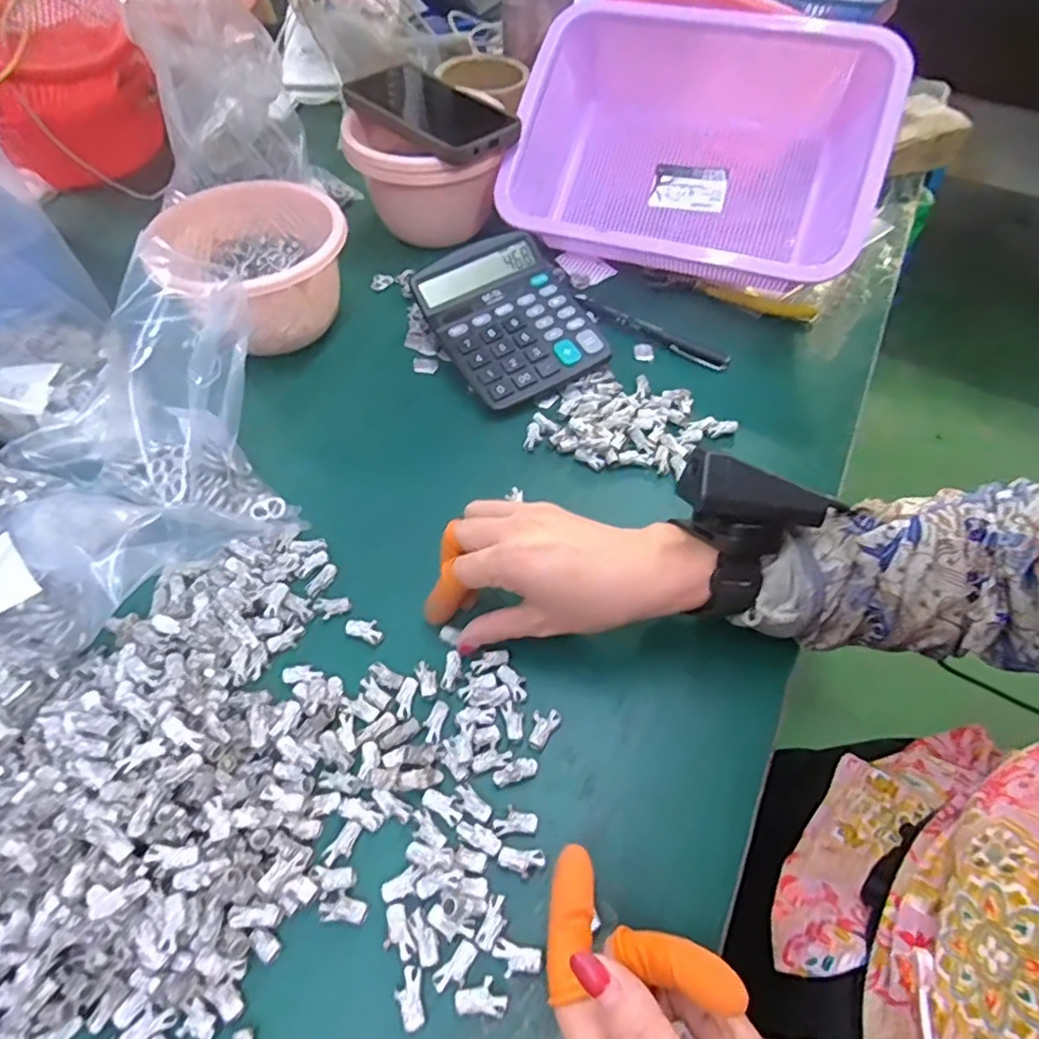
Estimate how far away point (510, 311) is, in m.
0.484
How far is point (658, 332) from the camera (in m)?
0.529
